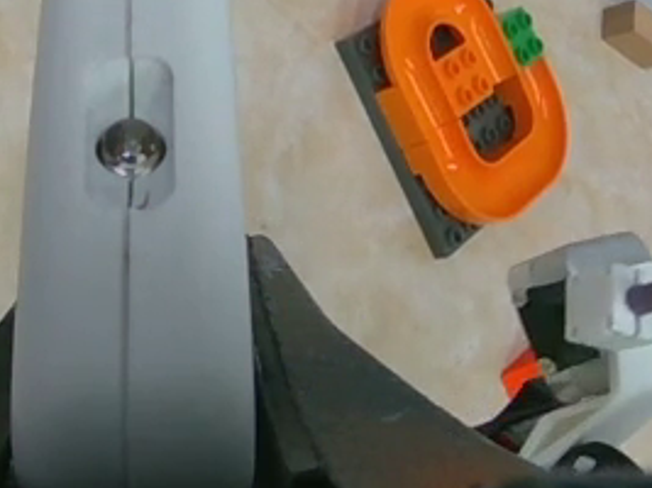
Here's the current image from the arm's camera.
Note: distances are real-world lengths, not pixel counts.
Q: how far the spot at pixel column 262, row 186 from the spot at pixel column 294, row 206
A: 21 millimetres.
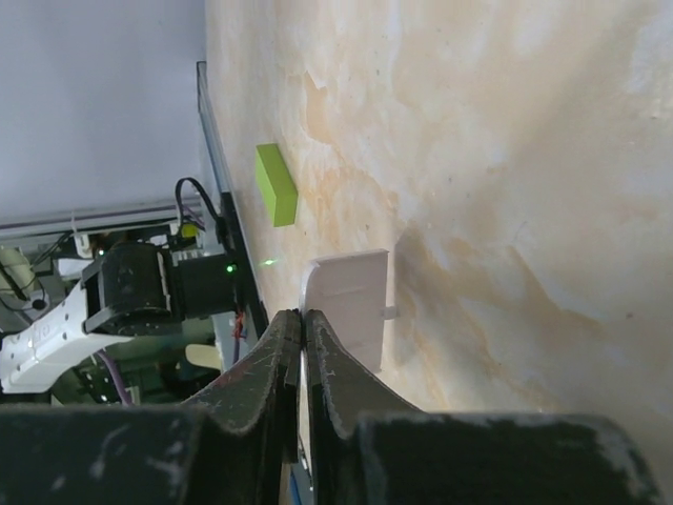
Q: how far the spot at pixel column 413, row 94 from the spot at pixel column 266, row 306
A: 307 millimetres.
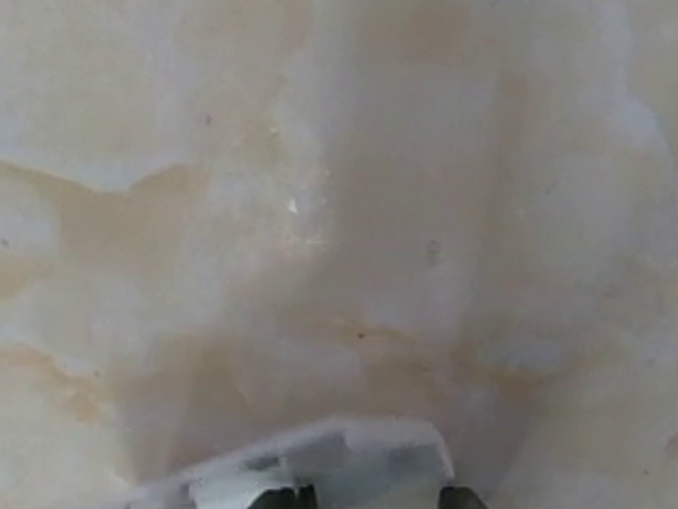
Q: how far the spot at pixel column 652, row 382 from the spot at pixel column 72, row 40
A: 84 millimetres.
